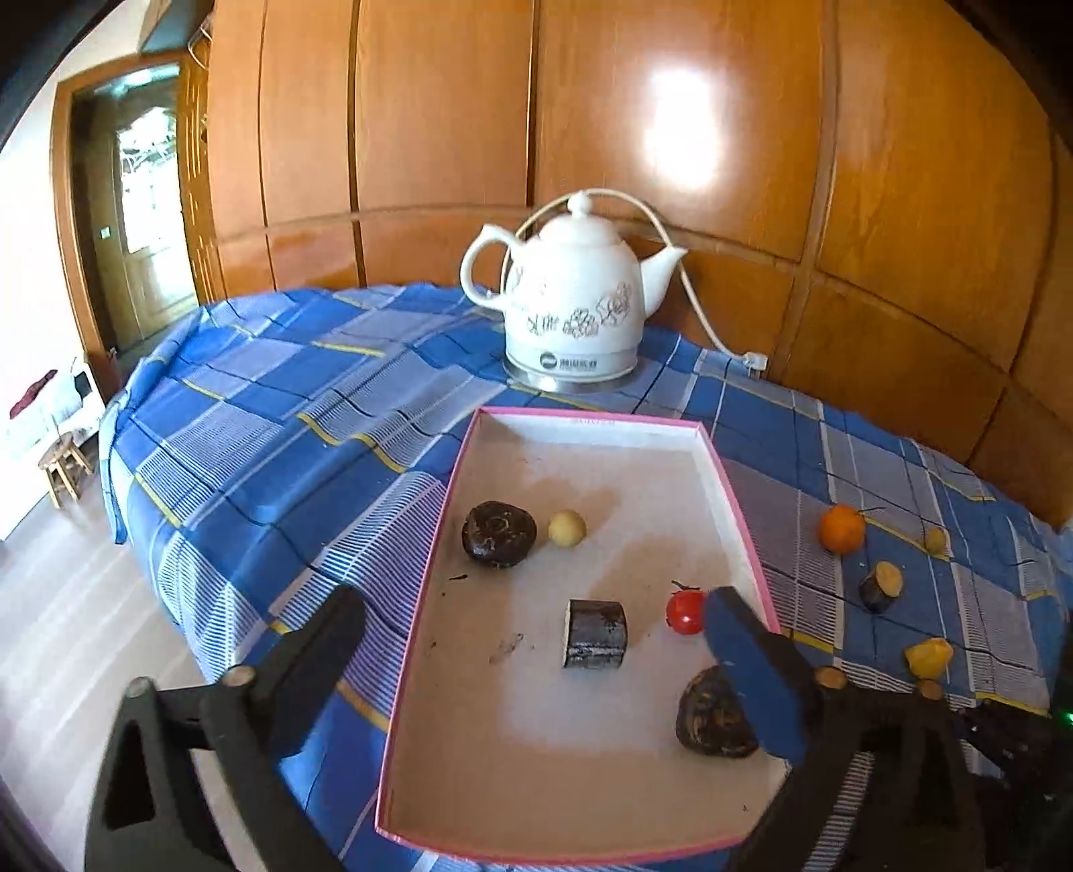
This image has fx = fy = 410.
**Question:** Rejecting the object shown lower in the frame, which of the cherry tomato at (683, 611) or the white kettle would be chosen?
**Answer:** the white kettle

**Question:** A curtain is raised over the photo from its bottom edge. Which of the small yellow round fruit at (568, 528) or the white kettle gets covered first?
**Answer:** the small yellow round fruit

**Question:** Would the lens need a shorter focus distance for the small yellow round fruit at (568, 528) than for the white kettle?
**Answer:** yes

